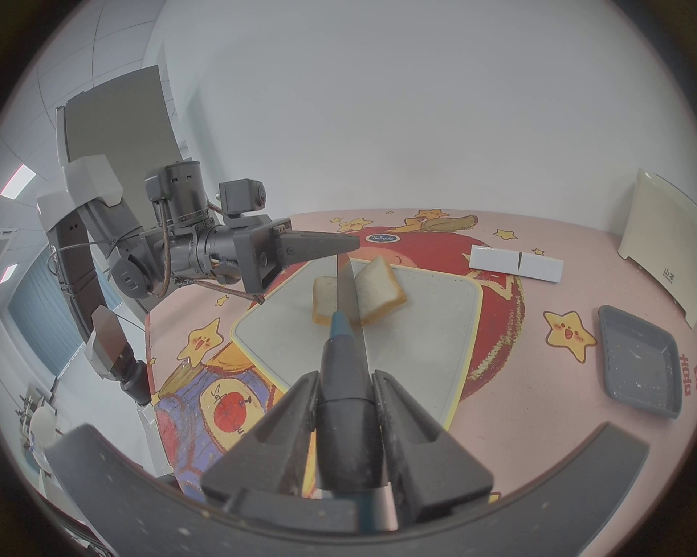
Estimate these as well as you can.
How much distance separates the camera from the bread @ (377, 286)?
Looking through the camera, the bread @ (377, 286) is about 18 cm away.
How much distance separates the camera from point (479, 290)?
Looking through the camera, point (479, 290) is about 16 cm away.
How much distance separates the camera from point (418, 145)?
Looking through the camera, point (418, 145) is about 31 cm away.
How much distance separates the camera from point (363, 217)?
Looking through the camera, point (363, 217) is about 42 cm away.
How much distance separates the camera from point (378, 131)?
Looking through the camera, point (378, 131) is about 33 cm away.
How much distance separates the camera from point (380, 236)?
Looking through the camera, point (380, 236) is about 32 cm away.
